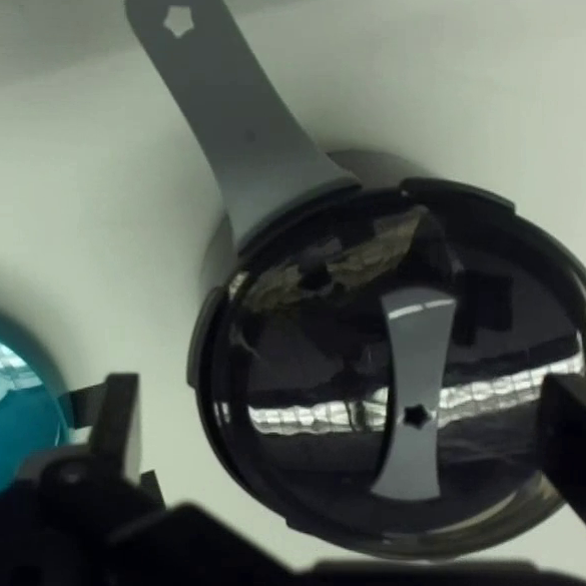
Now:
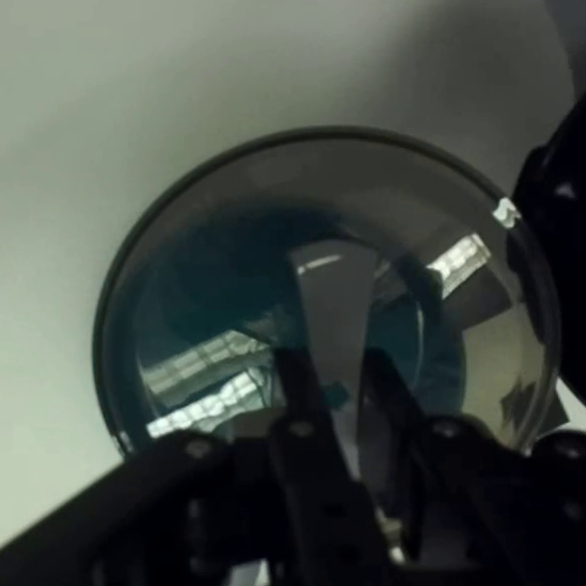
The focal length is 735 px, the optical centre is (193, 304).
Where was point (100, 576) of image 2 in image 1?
on the gripper
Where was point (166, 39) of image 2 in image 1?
out of view
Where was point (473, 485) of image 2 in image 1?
on the gripper
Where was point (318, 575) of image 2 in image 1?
on the gripper
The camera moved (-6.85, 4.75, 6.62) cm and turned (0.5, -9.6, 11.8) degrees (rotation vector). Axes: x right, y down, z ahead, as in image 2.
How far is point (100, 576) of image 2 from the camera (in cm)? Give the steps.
Match in image 1: it moves with the camera, so can't triangulate
Estimated depth: about 9.4 cm
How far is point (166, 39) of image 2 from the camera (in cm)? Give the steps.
Match in image 1: out of view, so can't triangulate
Estimated depth: about 22.0 cm
